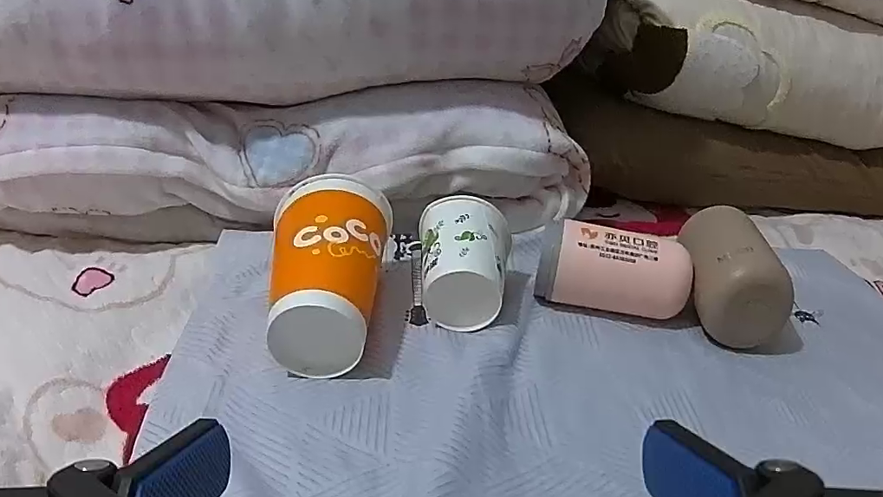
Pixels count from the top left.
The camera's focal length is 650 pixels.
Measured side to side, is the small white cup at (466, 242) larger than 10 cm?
no
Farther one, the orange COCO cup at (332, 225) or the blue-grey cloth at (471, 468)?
orange COCO cup
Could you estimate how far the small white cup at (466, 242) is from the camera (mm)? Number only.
431
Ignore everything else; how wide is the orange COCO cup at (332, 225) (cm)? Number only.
7
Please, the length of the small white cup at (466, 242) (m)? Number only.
0.10
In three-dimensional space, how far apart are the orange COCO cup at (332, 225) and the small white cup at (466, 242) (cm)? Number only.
9
